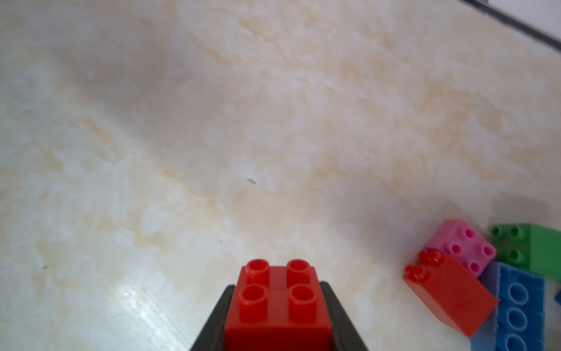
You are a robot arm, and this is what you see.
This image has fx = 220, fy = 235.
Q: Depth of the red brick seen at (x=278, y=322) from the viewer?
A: about 7.3 cm
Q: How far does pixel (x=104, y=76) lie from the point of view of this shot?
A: about 25.0 cm
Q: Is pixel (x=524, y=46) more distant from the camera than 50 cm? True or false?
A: false
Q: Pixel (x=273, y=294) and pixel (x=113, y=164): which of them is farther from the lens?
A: pixel (x=113, y=164)
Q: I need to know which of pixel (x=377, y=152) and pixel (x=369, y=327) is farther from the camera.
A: pixel (x=377, y=152)
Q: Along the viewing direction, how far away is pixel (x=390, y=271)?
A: about 19.3 cm
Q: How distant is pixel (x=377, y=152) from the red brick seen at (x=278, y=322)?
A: about 18.3 cm
